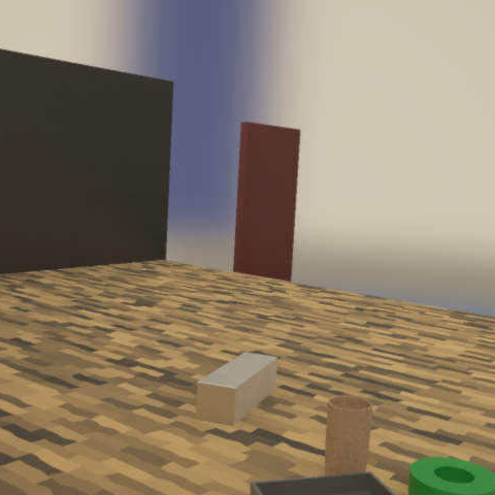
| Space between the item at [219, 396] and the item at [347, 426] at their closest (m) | 0.125 m |
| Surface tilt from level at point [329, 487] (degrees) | 90° |
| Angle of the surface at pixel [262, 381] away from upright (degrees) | 0° |
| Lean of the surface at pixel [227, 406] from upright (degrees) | 0° |
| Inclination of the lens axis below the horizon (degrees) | 6° |
